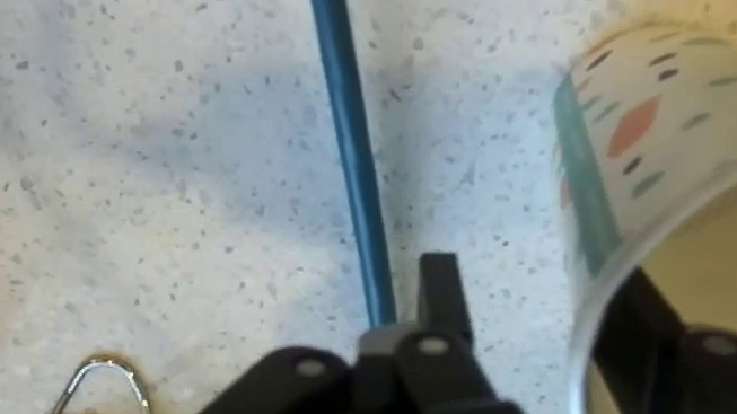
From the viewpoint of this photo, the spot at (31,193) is 23 cm away.
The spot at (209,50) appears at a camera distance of 22 cm.
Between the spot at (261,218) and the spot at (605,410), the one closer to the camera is the spot at (605,410).
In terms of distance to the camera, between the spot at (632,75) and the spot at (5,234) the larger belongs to the spot at (5,234).
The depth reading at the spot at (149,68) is 22 cm.
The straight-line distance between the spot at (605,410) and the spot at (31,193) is 17 cm.
